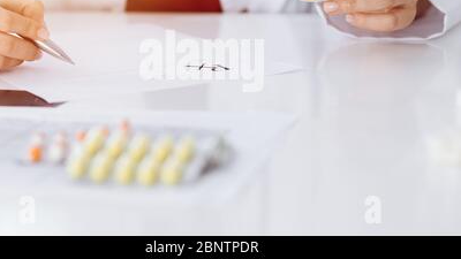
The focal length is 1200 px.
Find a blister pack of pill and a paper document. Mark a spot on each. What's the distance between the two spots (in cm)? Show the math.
Blister pack of pill: at (131, 154), depth ≈ 76.0 cm
Paper document: at (107, 66), depth ≈ 103.0 cm
Difference in the image plane ≈ 6.9 cm
Depth difference = 103.0 − 76.0 = 27.0 cm
Distance = √(difference in the image plane² + depth difference²) = √(6.9² + 27.0²) = 27.9 cm
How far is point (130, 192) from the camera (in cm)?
74.1
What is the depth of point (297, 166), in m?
0.782
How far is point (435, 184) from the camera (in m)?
0.759
